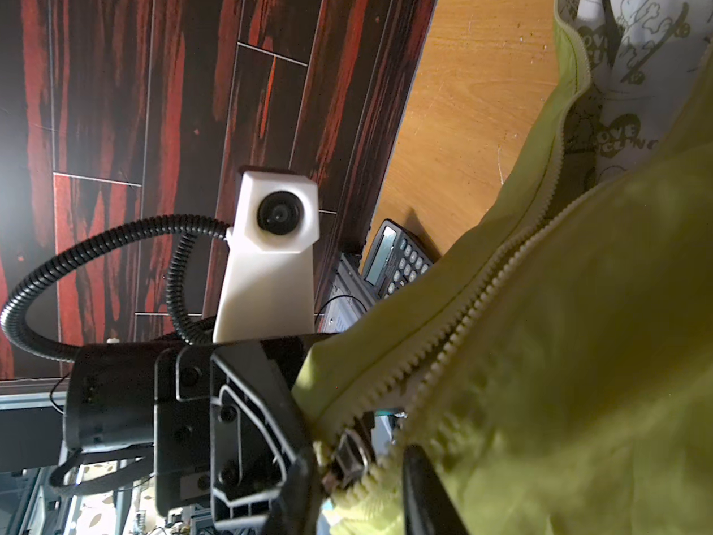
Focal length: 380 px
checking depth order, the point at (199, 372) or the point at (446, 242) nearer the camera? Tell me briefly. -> The closer one is the point at (199, 372).
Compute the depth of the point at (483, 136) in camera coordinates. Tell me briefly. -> 45.9 cm.
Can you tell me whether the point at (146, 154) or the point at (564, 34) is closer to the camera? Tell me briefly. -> I'd say the point at (564, 34).
